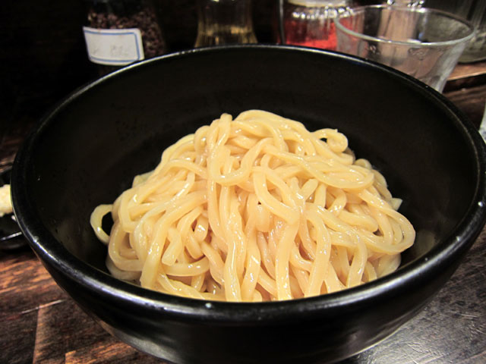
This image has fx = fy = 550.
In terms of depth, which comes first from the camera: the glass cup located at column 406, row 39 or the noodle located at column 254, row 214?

The noodle.

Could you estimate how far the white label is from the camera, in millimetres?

340 millimetres.

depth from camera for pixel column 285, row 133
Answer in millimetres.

271 millimetres.

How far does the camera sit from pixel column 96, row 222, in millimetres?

256 millimetres.

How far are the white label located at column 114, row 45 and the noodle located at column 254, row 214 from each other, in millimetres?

165 millimetres.

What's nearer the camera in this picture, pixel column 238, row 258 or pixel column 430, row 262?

Pixel column 430, row 262.

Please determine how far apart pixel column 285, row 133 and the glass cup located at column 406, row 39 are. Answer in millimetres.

139 millimetres.

